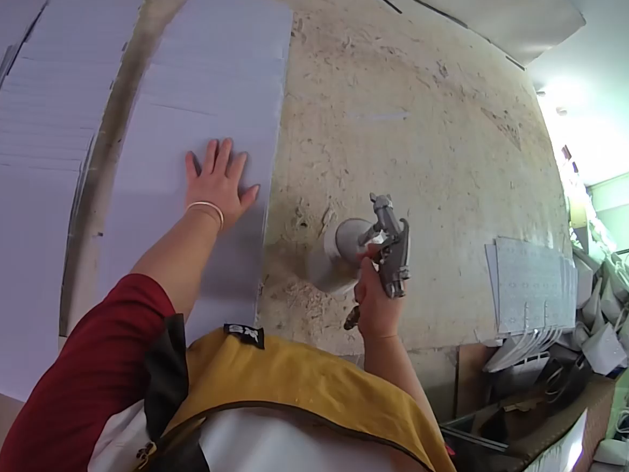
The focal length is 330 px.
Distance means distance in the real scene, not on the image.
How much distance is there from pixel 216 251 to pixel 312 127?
1.138 feet

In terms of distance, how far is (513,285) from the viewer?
814 millimetres

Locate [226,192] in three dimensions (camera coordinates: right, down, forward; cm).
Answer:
(-13.9, -7.0, 51.4)

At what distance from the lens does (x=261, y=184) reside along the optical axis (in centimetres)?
56.9

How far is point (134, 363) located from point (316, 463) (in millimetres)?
144

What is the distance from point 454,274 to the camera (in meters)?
0.750

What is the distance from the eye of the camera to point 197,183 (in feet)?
1.660

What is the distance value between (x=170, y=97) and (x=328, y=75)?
1.254 ft

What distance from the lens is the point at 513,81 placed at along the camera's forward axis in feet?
3.683

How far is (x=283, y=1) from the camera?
731 millimetres

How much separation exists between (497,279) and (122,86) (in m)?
1.010

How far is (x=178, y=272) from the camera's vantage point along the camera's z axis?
1.208 feet

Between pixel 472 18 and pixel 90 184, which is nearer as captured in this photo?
pixel 90 184

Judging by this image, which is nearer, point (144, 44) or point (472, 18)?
point (144, 44)

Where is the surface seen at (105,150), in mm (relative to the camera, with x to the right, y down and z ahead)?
(-375, -157, 499)

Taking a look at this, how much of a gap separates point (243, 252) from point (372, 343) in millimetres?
239

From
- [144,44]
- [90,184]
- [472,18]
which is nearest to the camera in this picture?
[90,184]

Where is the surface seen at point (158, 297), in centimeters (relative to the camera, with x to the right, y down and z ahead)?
(-14.8, 5.9, 28.7)

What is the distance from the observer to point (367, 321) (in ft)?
1.392

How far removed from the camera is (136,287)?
280mm

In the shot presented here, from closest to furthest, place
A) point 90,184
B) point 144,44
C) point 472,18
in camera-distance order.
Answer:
1. point 90,184
2. point 144,44
3. point 472,18

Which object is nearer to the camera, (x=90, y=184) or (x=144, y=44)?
(x=90, y=184)

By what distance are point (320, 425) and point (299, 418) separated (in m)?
0.018
